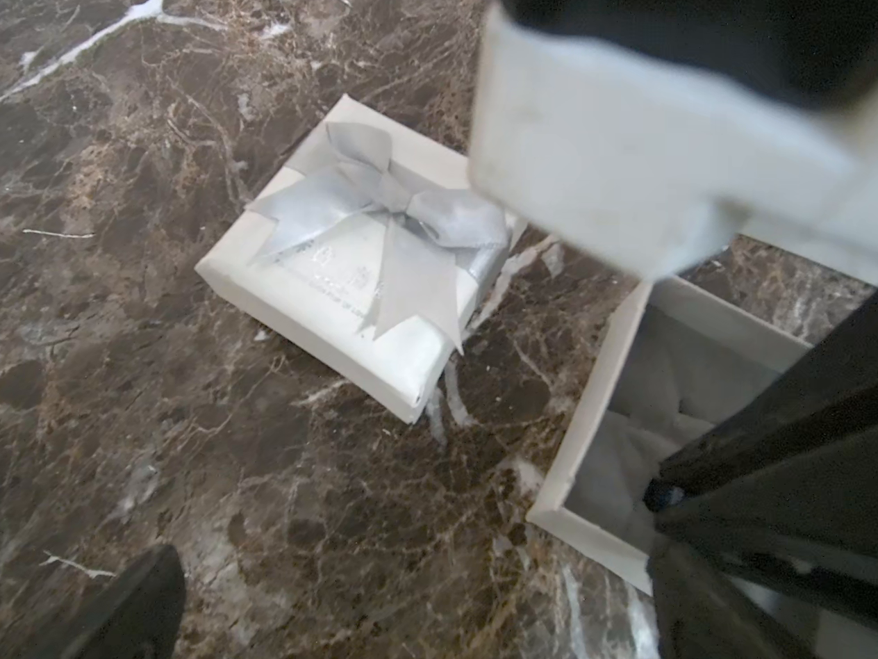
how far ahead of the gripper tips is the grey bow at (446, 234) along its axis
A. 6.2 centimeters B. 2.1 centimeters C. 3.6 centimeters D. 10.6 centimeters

A. 6.2 centimeters

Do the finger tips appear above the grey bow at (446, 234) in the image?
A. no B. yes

A. no

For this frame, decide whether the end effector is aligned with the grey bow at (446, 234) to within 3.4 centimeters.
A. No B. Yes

A. No

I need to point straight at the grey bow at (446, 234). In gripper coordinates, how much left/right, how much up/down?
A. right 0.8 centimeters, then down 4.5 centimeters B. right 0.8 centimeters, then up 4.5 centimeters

B. right 0.8 centimeters, then up 4.5 centimeters

